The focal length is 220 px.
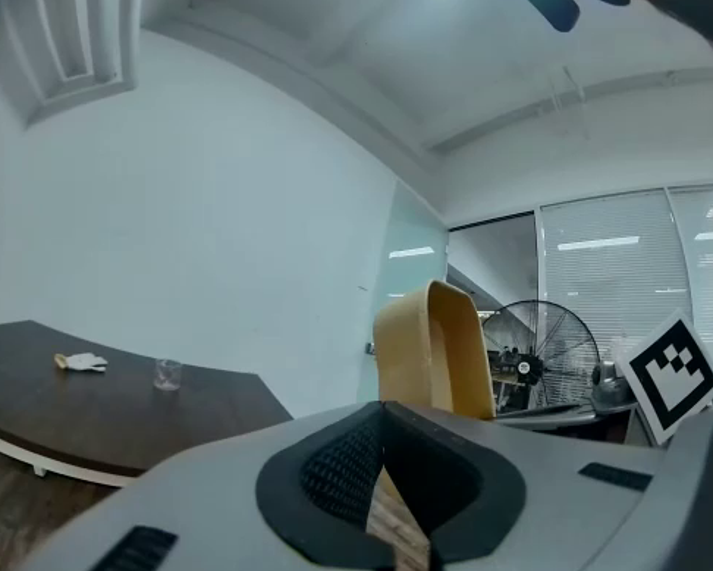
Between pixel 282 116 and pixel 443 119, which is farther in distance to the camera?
pixel 443 119

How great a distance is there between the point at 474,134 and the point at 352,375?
3145mm

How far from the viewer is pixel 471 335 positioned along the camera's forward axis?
196mm

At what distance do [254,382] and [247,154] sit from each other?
4.291ft

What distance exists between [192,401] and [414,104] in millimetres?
3219

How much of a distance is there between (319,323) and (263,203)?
833 millimetres

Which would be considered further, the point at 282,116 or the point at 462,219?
the point at 462,219

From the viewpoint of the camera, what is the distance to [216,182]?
1113 millimetres

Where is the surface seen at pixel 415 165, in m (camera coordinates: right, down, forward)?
(0.696, -1.476, 2.461)

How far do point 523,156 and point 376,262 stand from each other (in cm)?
205.6

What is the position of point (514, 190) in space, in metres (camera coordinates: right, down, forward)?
(1.617, -1.024, 1.886)

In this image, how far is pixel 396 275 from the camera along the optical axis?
190.4 cm

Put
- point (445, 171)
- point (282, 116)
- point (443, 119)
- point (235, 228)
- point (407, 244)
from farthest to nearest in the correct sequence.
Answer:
point (445, 171) > point (443, 119) > point (407, 244) > point (282, 116) > point (235, 228)

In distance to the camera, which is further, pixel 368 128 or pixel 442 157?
pixel 442 157

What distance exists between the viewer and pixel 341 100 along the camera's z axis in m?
1.845

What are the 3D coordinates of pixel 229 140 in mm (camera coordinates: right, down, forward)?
(-785, -882, 1146)

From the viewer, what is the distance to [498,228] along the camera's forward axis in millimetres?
2047

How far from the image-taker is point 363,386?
160.8 cm

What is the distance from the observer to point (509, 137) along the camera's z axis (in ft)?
6.577

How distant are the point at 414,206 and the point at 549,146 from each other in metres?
1.655

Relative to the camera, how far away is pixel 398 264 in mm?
1918

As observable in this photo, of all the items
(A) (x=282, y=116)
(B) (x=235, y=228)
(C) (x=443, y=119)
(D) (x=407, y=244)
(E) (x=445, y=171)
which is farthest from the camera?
(E) (x=445, y=171)

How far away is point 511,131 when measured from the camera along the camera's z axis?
199.6cm
